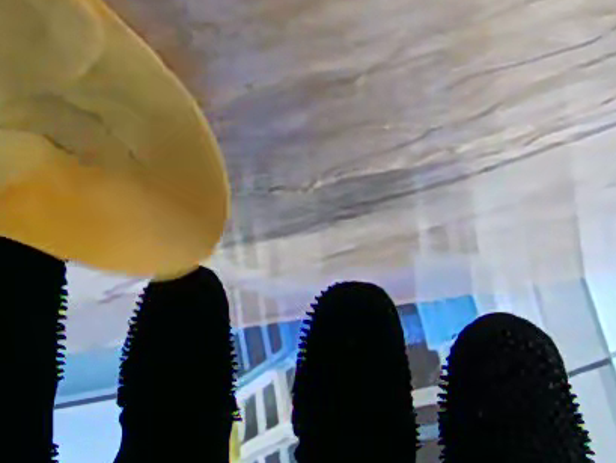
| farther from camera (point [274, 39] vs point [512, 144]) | point [512, 144] |
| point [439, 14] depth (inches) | 3.7 |
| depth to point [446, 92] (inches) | 4.7 |
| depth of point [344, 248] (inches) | 9.0 |
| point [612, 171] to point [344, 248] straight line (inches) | 2.8 |
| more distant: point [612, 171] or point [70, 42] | point [612, 171] |
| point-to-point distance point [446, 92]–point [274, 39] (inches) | 1.4 |
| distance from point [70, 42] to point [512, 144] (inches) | 3.7 |
